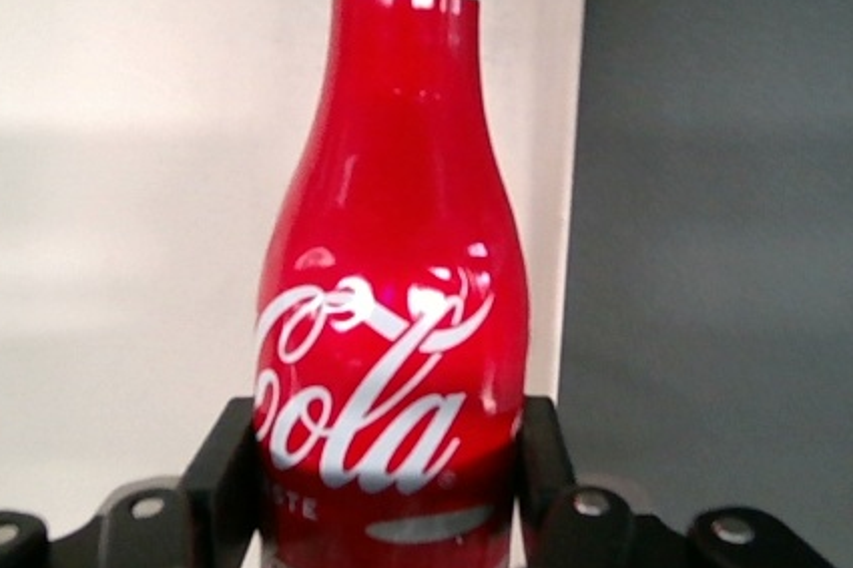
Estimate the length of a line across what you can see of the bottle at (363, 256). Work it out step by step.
Real size ≈ 4.4 cm
Endpoints: (267, 256), (520, 256)
Size in pixels = 520 − 267 = 253 px
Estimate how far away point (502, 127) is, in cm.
23.7
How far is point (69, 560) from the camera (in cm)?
10.2
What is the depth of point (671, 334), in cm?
24.8
